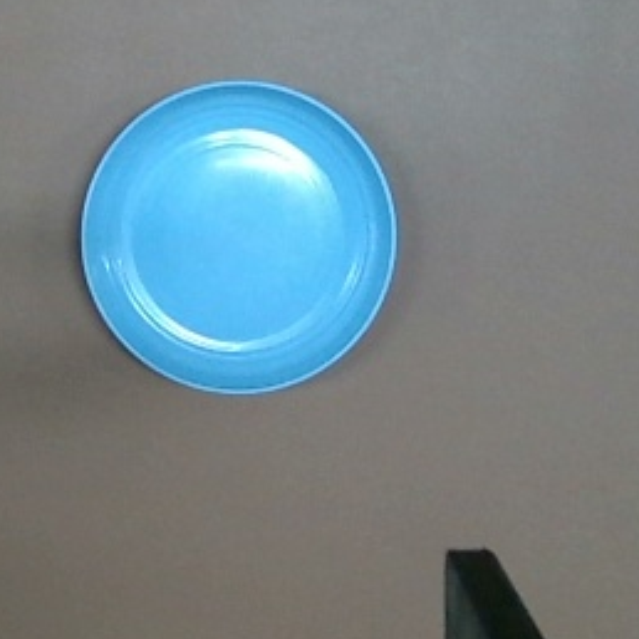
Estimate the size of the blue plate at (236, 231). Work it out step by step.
Real size ~ 19.6 cm
Edge pixels: (82, 237), (395, 237)
Apparent size = 395 - 82 = 313 px
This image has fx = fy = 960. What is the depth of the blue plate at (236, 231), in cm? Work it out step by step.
Distance from the camera = focal length * real size / apparent size = 960 * 19.6 / 313 = 60.1 cm
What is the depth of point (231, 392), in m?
0.608
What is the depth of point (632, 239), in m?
0.627
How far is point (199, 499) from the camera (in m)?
0.640
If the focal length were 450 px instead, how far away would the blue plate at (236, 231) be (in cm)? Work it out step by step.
Distance from the camera = focal length * real size / apparent size = 450 * 19.6 / 313 = 28.2 cm
